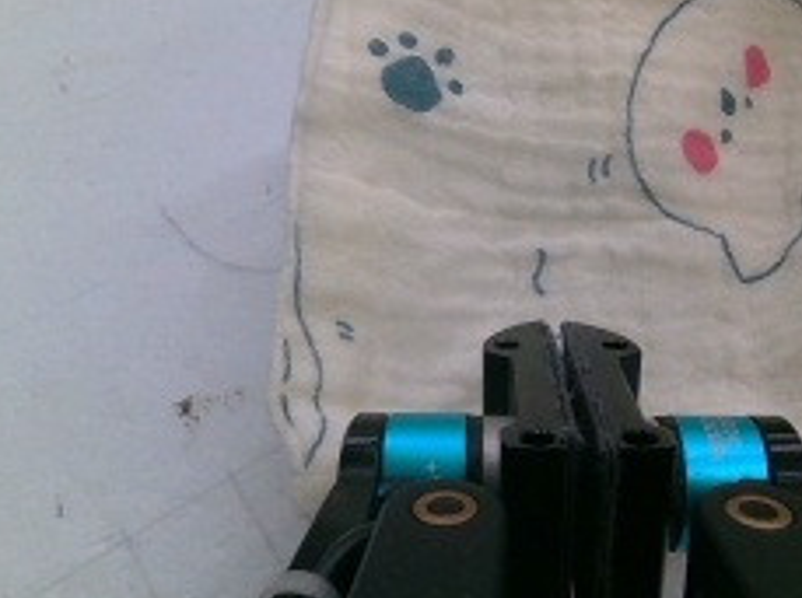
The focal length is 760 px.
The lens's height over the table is one hundred twenty millimetres.
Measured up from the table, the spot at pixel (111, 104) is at zero millimetres.
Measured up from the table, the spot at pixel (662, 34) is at twenty-two millimetres.
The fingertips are twenty-five millimetres off the table.
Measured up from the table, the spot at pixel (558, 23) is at twenty-seven millimetres.
